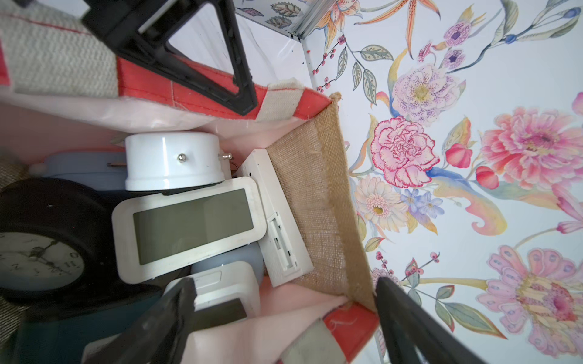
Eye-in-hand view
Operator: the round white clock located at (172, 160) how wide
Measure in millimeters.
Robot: I'd say 43 mm.
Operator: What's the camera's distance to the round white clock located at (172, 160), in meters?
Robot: It's about 0.167 m away.
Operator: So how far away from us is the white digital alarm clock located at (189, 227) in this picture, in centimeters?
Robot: Around 20.0 cm.
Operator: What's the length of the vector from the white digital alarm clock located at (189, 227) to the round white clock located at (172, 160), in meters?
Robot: About 0.067 m, straight-line.
